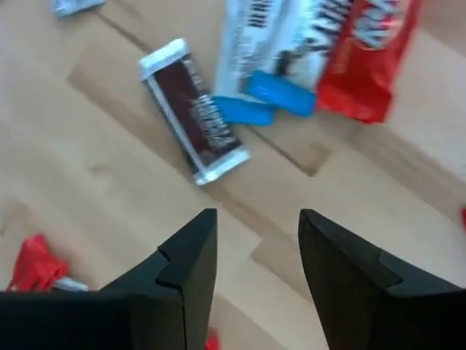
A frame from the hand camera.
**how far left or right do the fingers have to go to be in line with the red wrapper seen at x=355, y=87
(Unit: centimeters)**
4.5 centimeters to the right

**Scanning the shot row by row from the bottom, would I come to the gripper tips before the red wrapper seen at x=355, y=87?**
yes

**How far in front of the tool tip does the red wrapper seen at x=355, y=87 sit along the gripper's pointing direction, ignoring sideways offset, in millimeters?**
53 millimeters

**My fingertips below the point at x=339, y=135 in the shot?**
yes

